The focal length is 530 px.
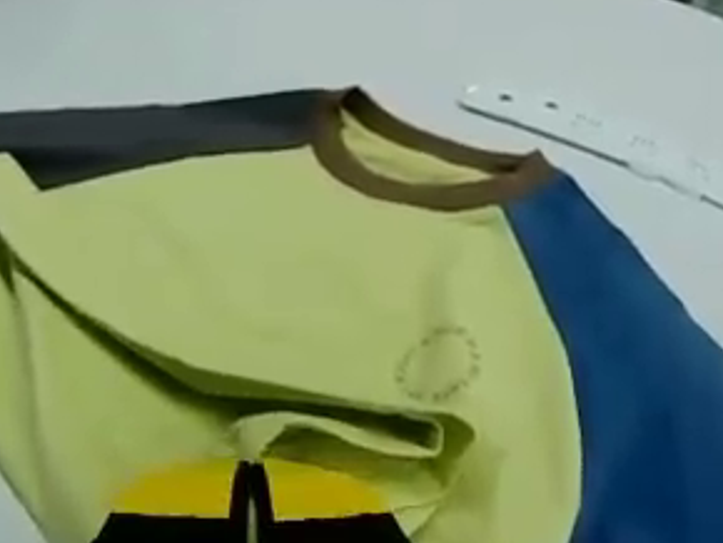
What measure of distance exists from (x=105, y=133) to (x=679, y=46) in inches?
23.17

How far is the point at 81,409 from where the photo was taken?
155 millimetres

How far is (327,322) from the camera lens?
204mm

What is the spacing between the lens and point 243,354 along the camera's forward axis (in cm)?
17.6

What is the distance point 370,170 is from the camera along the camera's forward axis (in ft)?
0.915

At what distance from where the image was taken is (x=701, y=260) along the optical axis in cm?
23.7

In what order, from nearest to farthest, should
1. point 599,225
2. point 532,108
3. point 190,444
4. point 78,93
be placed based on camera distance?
point 190,444 < point 599,225 < point 532,108 < point 78,93

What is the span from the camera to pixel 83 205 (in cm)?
25.4

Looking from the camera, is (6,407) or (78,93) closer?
(6,407)

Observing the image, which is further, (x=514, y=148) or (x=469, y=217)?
(x=514, y=148)

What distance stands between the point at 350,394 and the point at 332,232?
9.7 cm

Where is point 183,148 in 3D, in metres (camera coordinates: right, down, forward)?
(-0.104, -0.073, 0.293)

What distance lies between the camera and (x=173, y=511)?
8.5 centimetres

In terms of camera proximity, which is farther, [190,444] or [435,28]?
[435,28]

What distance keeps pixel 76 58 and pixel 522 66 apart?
42.4cm

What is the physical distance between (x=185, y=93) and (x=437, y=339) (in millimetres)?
281

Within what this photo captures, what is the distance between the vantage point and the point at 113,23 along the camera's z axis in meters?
0.519

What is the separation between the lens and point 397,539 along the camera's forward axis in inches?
3.25

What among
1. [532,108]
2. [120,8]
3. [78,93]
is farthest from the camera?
[120,8]

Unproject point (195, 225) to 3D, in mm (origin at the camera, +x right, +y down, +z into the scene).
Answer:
(-80, -22, 246)

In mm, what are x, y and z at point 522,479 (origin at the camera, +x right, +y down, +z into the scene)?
(52, 64, 151)

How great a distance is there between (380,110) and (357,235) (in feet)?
0.354

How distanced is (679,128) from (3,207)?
17.32 inches
